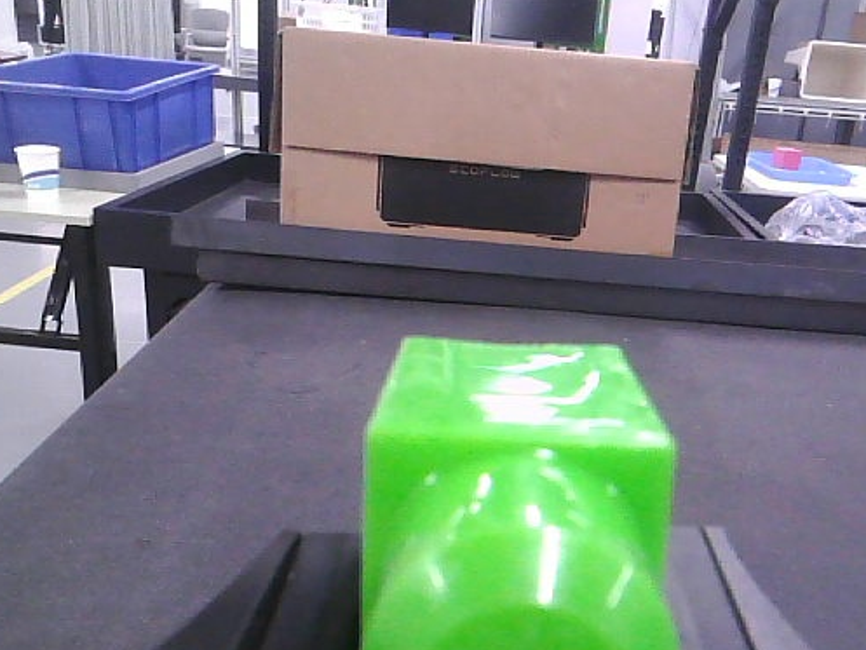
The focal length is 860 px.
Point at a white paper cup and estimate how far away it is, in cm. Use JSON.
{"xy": [35, 166], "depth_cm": 137.3}
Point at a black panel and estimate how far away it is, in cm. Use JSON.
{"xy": [483, 199], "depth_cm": 96.7}
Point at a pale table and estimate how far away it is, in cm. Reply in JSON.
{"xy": [70, 203], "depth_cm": 137.8}
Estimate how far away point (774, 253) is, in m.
1.190
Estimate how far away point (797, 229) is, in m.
1.652
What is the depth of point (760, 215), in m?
1.792
